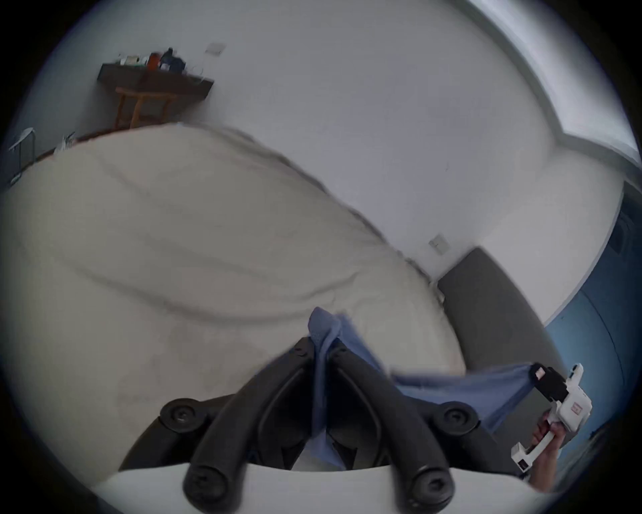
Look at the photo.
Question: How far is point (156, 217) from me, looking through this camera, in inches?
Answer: About 11.8 in.

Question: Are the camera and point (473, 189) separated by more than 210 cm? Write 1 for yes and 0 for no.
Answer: 0

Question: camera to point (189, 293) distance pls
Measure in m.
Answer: About 0.268 m.

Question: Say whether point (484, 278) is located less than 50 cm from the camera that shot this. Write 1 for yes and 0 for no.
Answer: 0

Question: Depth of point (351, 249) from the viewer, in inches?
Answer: About 31.1 in.

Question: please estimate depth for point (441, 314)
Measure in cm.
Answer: About 103.0 cm.

